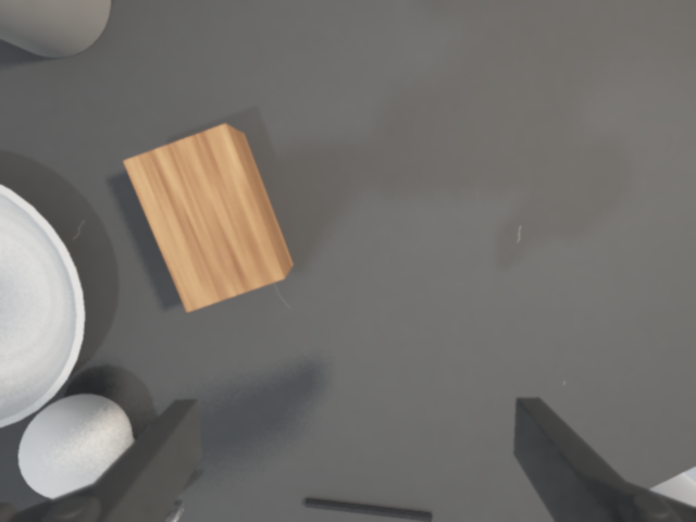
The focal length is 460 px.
Of the pair the block at pixel (210,215) and point (311,181), the one farther out is point (311,181).
Looking through the camera, the bulb at pixel (76,445) is about one hundred eighty-two millimetres away.
The camera depth at point (153,376) is two hundred eighteen millimetres.
The camera is separated from point (27,332) by two hundred nine millimetres.
Relative to the camera, point (585,83) sits at a depth of one hundred ninety-nine millimetres.
Between the block at pixel (210,215) and the bulb at pixel (76,445), the distance is one hundred seven millimetres.
In camera coordinates, point (357,388) has a depth of two hundred twenty millimetres.
The photo places point (111,290) at a depth of two hundred eleven millimetres.
